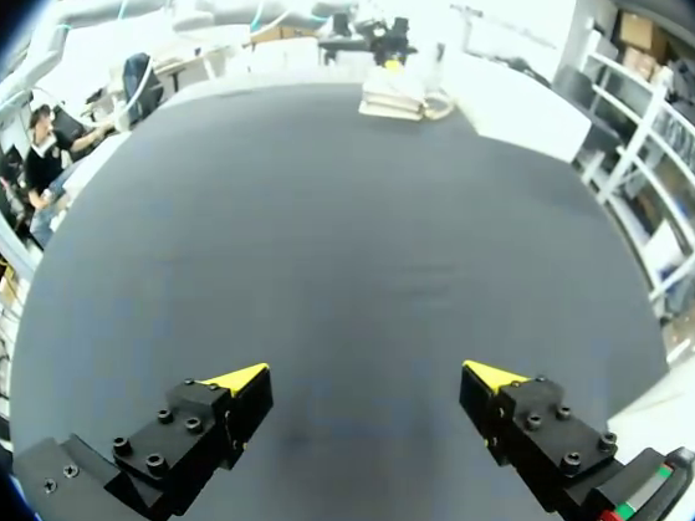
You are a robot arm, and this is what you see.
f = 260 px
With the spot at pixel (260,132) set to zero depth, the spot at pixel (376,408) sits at -25.6cm.
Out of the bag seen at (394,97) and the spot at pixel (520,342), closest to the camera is the spot at pixel (520,342).
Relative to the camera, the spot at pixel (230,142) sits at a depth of 42.9cm.
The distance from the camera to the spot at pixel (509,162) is 43.0cm.
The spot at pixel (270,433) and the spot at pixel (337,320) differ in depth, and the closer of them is the spot at pixel (270,433).
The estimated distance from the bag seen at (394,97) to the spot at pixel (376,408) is 56.0cm.
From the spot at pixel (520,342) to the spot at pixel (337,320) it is 19.1cm.
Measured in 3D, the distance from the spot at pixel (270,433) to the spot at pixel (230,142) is 46.9cm.
